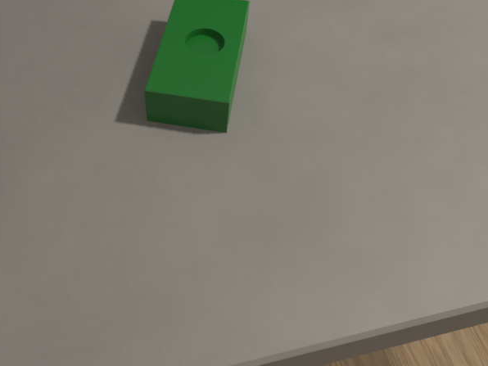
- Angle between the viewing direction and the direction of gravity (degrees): 35 deg
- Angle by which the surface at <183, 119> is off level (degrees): 90 deg
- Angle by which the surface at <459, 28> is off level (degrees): 0 deg
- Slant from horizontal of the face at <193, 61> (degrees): 0 deg
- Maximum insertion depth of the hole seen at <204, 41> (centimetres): 0.4 cm
